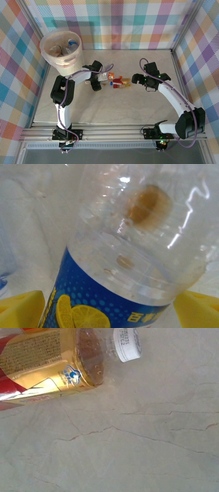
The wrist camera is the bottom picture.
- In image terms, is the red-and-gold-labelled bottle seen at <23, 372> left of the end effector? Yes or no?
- yes
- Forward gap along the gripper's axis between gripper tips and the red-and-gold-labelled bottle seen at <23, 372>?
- 12.3 centimeters
